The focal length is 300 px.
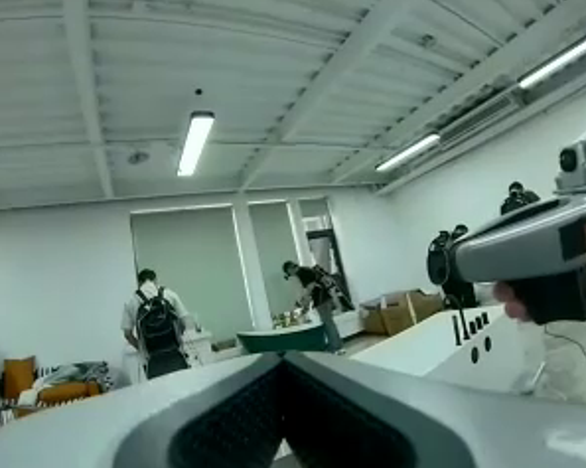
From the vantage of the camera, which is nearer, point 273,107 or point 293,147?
point 273,107

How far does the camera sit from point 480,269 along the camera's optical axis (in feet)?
0.559

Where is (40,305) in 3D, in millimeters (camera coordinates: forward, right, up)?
(3010, -3165, -963)

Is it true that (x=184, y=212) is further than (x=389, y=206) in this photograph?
No

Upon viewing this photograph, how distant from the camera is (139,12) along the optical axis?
1.375 metres

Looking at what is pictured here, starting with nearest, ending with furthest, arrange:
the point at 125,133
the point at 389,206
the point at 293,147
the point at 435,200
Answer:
the point at 125,133 < the point at 293,147 < the point at 435,200 < the point at 389,206

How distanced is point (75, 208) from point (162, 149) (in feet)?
6.328

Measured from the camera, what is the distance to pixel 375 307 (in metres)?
4.785

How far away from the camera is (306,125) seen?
3388 millimetres

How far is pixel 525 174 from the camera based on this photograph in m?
3.676

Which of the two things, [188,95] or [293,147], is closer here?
[188,95]

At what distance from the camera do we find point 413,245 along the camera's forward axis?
5507 millimetres

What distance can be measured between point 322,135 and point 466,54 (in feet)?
6.350

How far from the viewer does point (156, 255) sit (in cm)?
394.9

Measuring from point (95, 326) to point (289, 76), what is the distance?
3.721 metres

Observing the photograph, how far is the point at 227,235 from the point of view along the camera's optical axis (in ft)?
14.926

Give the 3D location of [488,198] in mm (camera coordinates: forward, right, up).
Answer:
(4223, 3059, 514)

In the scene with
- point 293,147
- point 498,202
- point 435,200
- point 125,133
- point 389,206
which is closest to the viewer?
point 125,133

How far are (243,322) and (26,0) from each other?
4.324 m

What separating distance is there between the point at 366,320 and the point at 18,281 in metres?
5.204

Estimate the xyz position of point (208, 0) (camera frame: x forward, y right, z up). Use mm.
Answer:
(1470, -505, 1428)

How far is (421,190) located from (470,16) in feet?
11.461

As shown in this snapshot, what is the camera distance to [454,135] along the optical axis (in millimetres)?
4119
